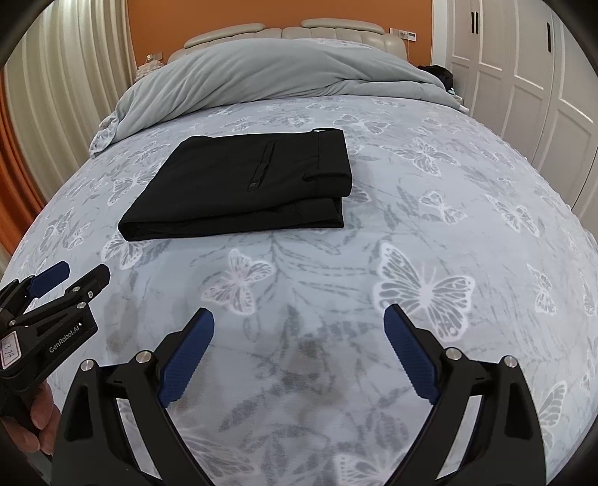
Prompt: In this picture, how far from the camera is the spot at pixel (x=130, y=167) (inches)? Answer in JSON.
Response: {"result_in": 20.1}

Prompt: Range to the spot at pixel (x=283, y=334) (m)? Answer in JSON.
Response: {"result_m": 0.191}

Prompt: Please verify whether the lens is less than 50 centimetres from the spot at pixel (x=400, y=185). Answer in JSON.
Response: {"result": true}

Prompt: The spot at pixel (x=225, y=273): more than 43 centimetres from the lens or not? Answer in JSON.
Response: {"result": false}

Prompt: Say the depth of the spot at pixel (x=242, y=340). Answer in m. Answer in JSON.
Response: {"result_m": 0.190}

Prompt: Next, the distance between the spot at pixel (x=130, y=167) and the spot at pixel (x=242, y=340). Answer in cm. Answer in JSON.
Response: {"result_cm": 62.1}

